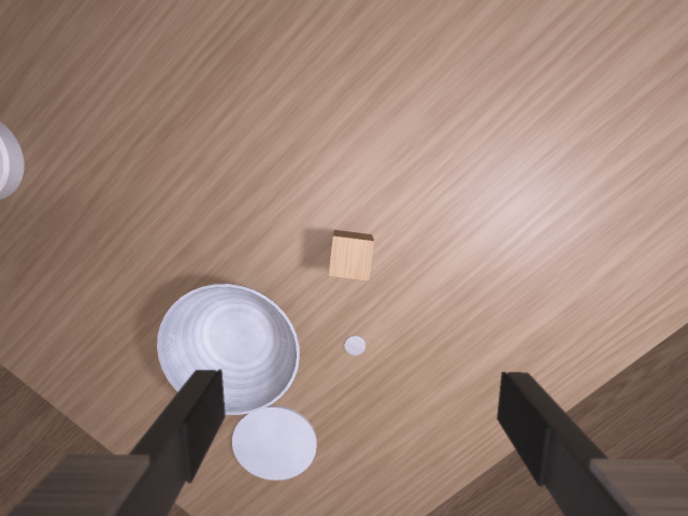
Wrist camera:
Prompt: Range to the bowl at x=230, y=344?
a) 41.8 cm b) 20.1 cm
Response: a

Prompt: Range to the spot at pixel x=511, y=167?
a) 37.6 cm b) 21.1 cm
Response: a

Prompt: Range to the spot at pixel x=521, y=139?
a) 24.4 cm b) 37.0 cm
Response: b

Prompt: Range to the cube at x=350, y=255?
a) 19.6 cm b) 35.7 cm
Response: b

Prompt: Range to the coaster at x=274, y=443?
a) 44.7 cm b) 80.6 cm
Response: a

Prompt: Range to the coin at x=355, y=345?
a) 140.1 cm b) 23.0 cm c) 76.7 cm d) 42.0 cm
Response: d

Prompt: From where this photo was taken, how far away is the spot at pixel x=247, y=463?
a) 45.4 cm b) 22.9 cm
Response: a

